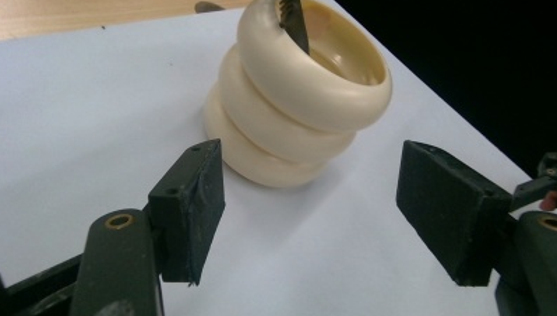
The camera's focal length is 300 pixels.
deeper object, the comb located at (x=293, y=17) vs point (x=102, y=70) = point (x=102, y=70)
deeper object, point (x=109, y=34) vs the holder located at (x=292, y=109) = point (x=109, y=34)
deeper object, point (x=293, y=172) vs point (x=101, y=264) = point (x=293, y=172)
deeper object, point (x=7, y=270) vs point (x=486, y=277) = point (x=7, y=270)
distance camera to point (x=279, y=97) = 15.8 centimetres
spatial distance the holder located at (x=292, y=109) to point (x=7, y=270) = 14.8 centimetres
